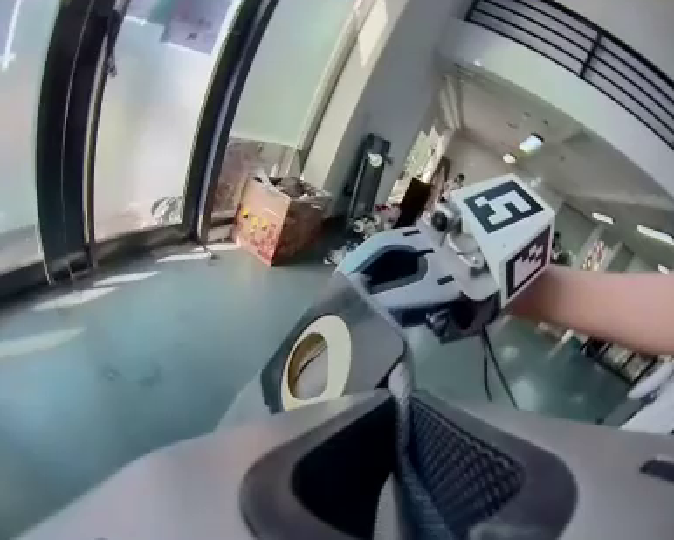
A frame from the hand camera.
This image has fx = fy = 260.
Looking at this photo, is point (451, 297) or point (327, 65) farther from where the picture was taken?
Looks like point (327, 65).
Work out how far point (514, 193) is from the camera's viewpoint. No need to be exact.
Close to 186 millimetres.
How far back from the lens is point (470, 219)? No need to be exact.
191 millimetres from the camera.
